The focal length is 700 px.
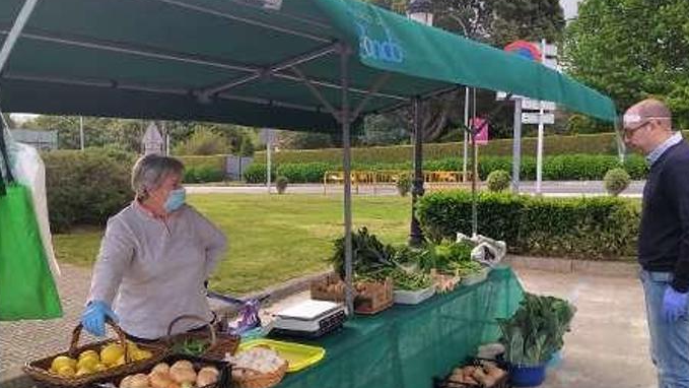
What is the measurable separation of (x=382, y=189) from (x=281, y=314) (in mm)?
28705

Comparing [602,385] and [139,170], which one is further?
[602,385]

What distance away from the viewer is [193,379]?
286cm

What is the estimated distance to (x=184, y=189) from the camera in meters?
3.58

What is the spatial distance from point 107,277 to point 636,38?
4059 cm

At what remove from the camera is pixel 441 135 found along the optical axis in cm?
4647

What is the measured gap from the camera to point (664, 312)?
365 cm

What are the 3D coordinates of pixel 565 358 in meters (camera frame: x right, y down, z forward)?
(1.95, 1.45, 6.08)

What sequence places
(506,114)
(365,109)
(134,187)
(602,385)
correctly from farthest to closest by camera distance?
(506,114) → (365,109) → (602,385) → (134,187)

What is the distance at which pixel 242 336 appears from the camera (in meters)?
3.98

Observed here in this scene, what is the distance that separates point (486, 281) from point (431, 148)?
34613mm

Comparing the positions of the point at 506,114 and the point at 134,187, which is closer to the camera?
the point at 134,187

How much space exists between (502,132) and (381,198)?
1972 centimetres

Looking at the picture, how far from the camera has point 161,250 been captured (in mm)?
3463

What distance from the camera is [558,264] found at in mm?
10217

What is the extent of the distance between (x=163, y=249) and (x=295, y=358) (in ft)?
2.88

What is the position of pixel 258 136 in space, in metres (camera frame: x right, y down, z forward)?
(-6.70, -4.46, 54.39)

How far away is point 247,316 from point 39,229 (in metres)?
1.94

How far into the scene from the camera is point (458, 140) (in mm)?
43540

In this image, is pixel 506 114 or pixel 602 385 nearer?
pixel 602 385

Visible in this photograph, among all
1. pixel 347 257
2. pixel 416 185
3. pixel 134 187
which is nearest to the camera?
pixel 134 187

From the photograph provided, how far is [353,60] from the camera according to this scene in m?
4.70

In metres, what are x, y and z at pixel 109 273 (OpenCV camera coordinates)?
(-1.08, 0.37, 3.22)
